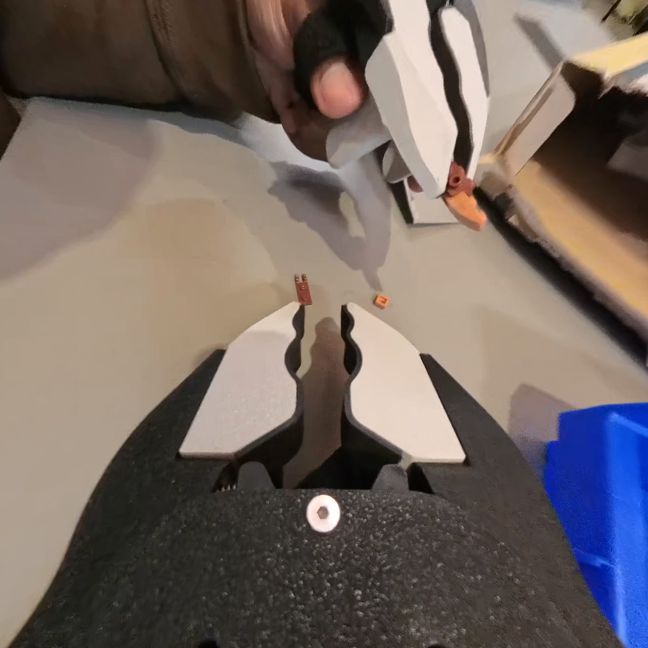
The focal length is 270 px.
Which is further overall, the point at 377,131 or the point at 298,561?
the point at 377,131

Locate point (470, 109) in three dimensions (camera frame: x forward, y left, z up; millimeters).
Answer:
(118, -64, 93)

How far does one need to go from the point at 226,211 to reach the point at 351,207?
3.85 inches

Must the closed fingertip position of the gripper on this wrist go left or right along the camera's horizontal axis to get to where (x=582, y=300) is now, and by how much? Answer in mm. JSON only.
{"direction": "right", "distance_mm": 211}

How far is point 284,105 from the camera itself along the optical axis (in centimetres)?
17.9

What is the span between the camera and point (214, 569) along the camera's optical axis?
1.69 inches

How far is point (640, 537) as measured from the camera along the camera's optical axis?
10.7 cm

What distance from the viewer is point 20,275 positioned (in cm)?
15.9

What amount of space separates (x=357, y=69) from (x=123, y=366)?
183 mm

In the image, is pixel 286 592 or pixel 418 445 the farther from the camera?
pixel 418 445

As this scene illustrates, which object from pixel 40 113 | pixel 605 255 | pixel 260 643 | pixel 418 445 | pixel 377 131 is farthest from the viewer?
pixel 605 255

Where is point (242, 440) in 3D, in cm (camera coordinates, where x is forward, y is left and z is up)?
(6.6, 2.0, -2.8)

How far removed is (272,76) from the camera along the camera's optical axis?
170mm

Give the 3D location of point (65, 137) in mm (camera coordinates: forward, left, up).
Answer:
(202, 192, 138)

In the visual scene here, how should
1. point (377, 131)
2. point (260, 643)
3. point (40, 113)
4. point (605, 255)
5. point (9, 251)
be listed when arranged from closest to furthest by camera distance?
point (260, 643)
point (377, 131)
point (9, 251)
point (40, 113)
point (605, 255)

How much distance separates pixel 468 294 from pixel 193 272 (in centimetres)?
19.8

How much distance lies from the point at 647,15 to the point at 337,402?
17.858 feet

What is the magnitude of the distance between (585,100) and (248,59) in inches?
10.95

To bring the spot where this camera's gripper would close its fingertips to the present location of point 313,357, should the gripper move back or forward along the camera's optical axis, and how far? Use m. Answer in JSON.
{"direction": "forward", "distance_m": 0.024}

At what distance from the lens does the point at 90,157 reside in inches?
7.84

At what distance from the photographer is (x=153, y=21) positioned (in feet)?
0.552

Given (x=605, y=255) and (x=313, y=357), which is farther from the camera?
(x=605, y=255)

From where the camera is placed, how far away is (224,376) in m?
0.084

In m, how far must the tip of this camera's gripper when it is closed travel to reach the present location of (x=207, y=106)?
0.232

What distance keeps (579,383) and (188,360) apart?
0.855ft

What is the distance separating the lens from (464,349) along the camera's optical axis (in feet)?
0.615

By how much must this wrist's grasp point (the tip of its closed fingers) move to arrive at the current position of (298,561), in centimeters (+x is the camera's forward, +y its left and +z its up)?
(-10.0, 0.4, -4.7)
